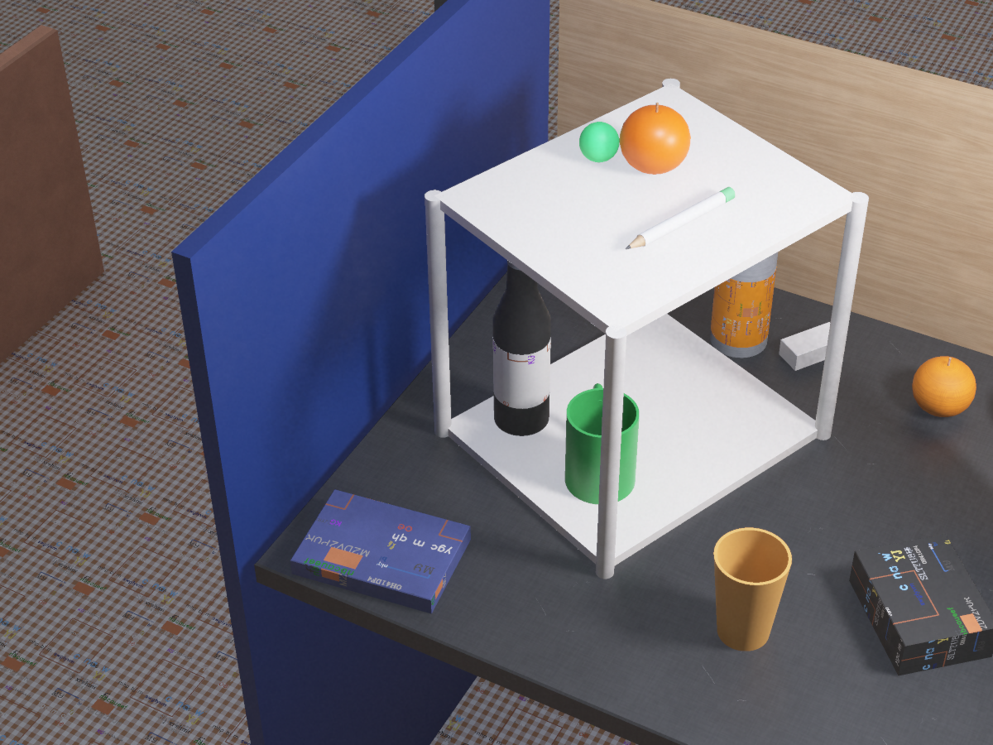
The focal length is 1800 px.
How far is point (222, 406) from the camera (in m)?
1.673
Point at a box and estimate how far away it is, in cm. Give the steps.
Pixel: (923, 604)
Edge pixels: (909, 540), (935, 667)
Span in the image = √((935 − 909)² + (667 − 540)²) = 130 px
Physical span ≈ 13.0 cm
Distance from the camera = focal length × physical span / span in the image = 1800 × 13.0 / 130 = 180.0 cm
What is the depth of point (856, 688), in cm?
167.9
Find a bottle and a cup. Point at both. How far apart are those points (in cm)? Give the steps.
Bottle: at (521, 357), depth ≈ 184.6 cm
Cup: at (749, 600), depth ≈ 165.3 cm
Difference across the image ≈ 30.6 cm
Depth difference = 184.6 − 165.3 = 19.3 cm
Total distance = √(difference across the image² + depth difference²) = √(30.6² + 19.3²) = 36.2 cm
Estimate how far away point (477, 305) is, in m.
2.141
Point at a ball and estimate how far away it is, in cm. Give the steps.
Pixel: (599, 141)
Edge pixels: (579, 141), (619, 141)
Span in the image = 619 − 579 = 40 px
Physical span ≈ 3.9 cm
Distance from the camera = focal length × physical span / span in the image = 1800 × 3.9 / 40 = 175.5 cm
